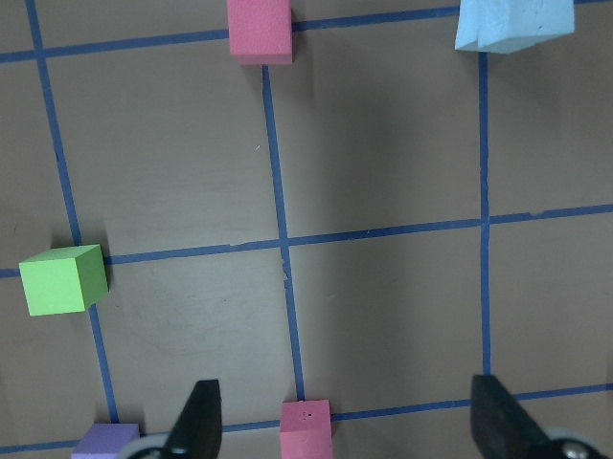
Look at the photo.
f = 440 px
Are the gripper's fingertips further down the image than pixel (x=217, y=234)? Yep.
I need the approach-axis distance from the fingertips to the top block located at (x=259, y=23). 290 mm or so.
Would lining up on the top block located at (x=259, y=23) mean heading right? Nope.
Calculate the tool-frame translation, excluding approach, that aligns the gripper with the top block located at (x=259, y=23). Shift 62 mm to the left and 225 mm up.
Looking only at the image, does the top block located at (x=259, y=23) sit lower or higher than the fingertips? The top block located at (x=259, y=23) is higher in the image.
